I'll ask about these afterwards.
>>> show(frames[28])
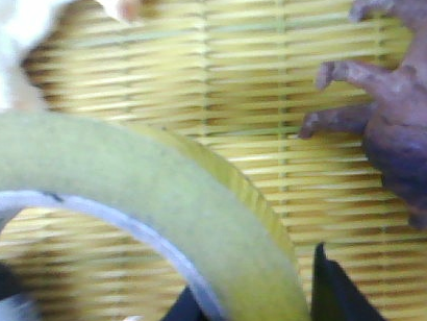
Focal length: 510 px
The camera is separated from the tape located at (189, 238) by 9.8 cm.
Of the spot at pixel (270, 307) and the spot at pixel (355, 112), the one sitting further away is the spot at pixel (355, 112).
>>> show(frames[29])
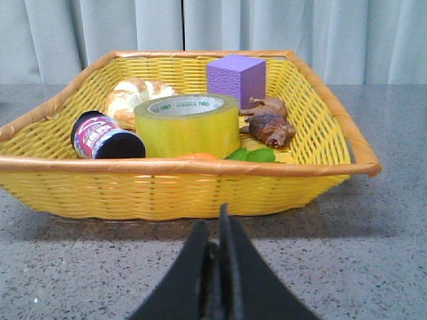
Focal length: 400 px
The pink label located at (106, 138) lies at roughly 34.5 cm from the camera.
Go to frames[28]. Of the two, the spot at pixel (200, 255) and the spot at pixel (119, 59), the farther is the spot at pixel (119, 59).
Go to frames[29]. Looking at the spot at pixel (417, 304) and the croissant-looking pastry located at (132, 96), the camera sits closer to the spot at pixel (417, 304).
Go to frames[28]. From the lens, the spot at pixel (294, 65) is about 21.1 cm away.
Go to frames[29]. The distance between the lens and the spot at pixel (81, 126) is 38.4 cm.
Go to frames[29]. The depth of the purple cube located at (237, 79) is 51.1 cm.
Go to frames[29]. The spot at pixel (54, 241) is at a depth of 30.0 cm.
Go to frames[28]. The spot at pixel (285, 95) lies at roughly 21.1 cm from the camera.
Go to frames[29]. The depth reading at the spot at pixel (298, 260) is 27.5 cm.
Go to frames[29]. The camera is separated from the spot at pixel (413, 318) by 22.9 cm.
